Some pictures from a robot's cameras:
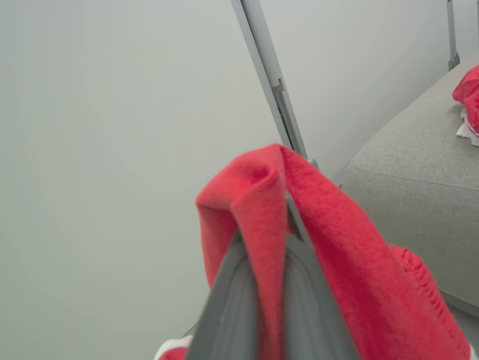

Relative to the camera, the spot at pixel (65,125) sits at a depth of 52.5 centimetres.
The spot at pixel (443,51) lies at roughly 121.0 centimetres from the camera.
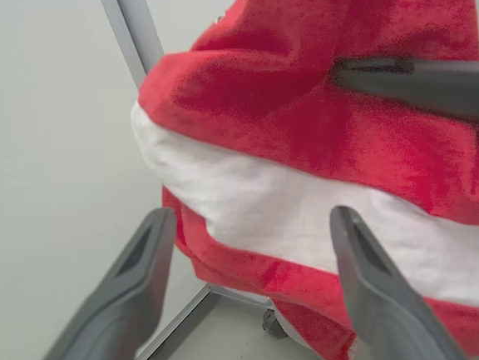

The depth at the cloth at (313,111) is 15.4 centimetres.
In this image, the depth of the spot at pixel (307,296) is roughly 14.5 centimetres.
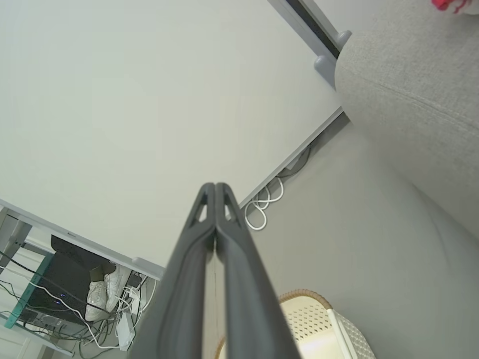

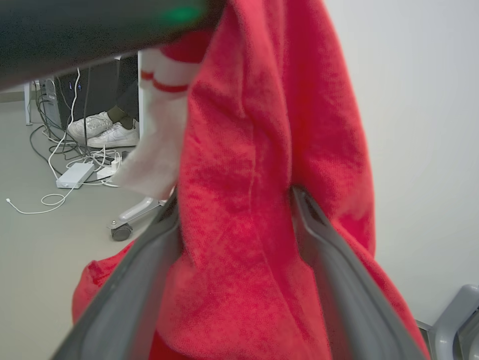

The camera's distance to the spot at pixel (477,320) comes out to 52.9 centimetres.
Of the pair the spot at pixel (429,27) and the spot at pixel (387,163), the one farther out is the spot at pixel (387,163).
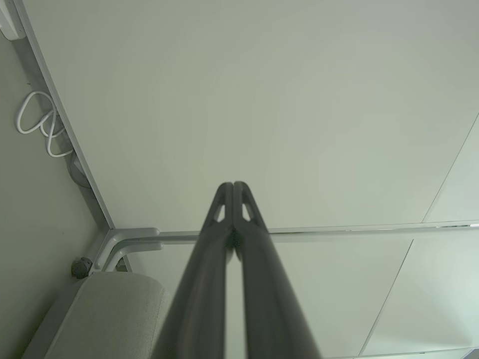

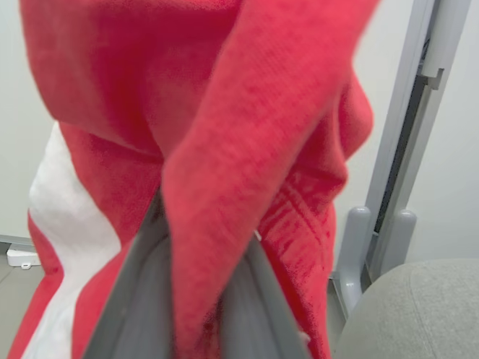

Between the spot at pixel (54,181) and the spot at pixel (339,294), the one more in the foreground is the spot at pixel (54,181).
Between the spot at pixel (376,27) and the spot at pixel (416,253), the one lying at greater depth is the spot at pixel (416,253).
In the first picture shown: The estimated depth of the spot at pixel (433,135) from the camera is 47.8 centimetres.
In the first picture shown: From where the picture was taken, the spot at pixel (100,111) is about 54.8 centimetres away.
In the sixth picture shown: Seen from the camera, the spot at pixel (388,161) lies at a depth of 64.5 centimetres.
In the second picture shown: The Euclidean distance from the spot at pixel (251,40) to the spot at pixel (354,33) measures 4.1 centimetres.
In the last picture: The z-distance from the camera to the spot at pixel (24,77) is 58.4 centimetres.
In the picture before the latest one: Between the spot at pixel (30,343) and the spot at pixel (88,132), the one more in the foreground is the spot at pixel (30,343).
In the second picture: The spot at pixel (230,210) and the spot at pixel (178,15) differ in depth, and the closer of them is the spot at pixel (230,210).
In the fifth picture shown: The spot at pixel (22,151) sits 60.7 centimetres from the camera.
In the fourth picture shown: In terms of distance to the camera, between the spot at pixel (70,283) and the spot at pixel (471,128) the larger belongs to the spot at pixel (70,283).
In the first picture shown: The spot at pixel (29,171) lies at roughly 50.9 centimetres from the camera.
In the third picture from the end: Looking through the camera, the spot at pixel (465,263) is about 51.0 centimetres away.
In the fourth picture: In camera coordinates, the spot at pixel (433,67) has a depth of 42.9 centimetres.
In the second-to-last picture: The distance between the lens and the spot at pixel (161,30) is 55.0 centimetres.
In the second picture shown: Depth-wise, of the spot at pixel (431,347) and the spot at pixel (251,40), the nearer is the spot at pixel (431,347).
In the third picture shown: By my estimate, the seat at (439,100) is 22.7 centimetres from the camera.
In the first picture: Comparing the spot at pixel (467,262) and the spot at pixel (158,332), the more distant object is the spot at pixel (158,332).
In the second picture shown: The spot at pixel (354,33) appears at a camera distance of 14.7 centimetres.
